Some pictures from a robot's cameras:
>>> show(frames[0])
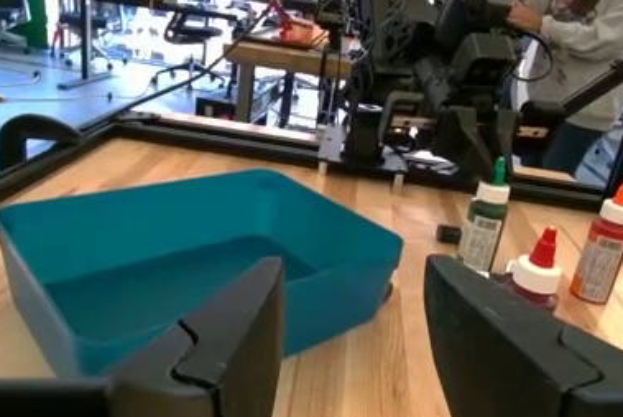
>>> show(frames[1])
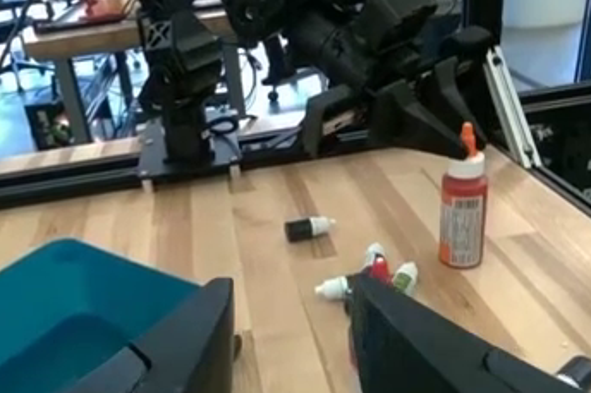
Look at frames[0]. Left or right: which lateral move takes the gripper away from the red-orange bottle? left
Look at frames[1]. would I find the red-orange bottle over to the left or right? right
